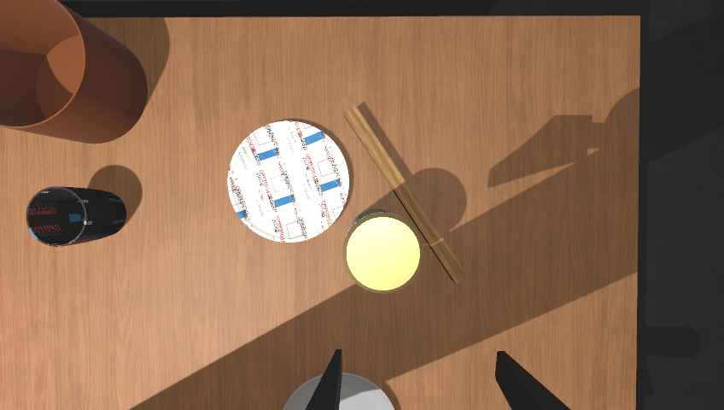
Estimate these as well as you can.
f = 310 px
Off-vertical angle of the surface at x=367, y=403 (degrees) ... 88
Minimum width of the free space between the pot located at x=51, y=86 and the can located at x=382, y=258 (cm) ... 29.1
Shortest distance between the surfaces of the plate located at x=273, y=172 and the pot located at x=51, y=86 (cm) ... 12.8
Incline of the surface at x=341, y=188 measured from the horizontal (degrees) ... 24
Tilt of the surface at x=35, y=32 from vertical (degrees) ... 1
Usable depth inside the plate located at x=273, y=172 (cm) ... 0.8
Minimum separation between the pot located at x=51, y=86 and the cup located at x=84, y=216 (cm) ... 5.5
